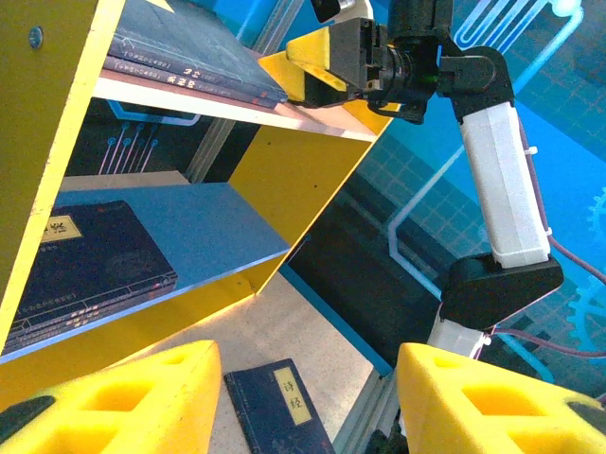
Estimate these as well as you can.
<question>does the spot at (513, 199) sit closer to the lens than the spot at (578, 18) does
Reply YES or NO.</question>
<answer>YES</answer>
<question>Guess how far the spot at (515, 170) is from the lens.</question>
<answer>387 millimetres</answer>
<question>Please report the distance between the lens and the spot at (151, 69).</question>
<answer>226 millimetres</answer>
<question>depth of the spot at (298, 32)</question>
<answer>840 millimetres</answer>
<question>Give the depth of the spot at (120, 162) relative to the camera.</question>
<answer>813 millimetres</answer>
